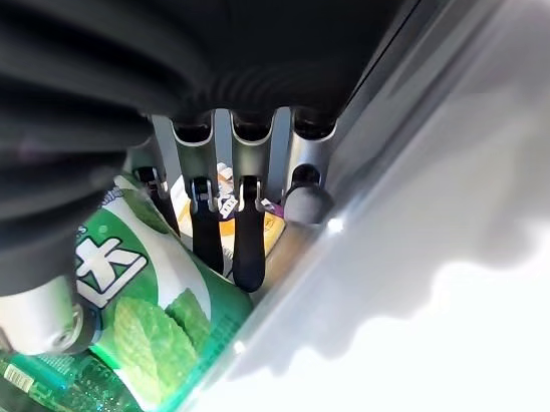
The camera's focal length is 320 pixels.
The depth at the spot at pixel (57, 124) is 5.0 cm.
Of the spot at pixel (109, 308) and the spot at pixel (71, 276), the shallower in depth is the spot at pixel (71, 276).
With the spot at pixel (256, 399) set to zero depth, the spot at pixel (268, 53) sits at -4.5 cm.
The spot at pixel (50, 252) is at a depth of 6.1 cm.
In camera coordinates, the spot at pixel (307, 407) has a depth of 7.4 cm.
